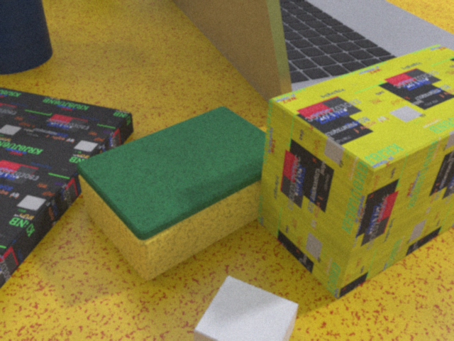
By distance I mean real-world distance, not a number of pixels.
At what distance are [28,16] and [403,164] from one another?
0.323 metres

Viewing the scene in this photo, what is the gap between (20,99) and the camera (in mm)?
323

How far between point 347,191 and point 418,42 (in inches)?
12.22

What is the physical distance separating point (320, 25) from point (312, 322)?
0.334 metres

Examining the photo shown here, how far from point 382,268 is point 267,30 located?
0.523 feet

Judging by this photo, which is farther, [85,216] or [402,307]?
[85,216]

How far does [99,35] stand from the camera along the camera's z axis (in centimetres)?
45.5

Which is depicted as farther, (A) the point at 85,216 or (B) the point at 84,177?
(A) the point at 85,216

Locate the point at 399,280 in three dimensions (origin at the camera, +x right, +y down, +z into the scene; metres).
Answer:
(0.085, 0.054, 0.227)

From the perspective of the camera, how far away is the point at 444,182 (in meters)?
0.215

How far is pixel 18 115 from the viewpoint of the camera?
12.07 inches

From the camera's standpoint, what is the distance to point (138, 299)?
8.43 inches

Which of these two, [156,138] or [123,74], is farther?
[123,74]

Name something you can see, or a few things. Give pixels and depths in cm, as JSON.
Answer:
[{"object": "sponge", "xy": [176, 188], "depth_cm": 22.4}]

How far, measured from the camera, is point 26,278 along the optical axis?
222 mm

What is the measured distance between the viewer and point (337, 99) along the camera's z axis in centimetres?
21.0

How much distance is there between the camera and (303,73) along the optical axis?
0.376 m

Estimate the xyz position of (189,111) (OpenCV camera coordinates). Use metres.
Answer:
(-0.028, -0.044, 0.347)
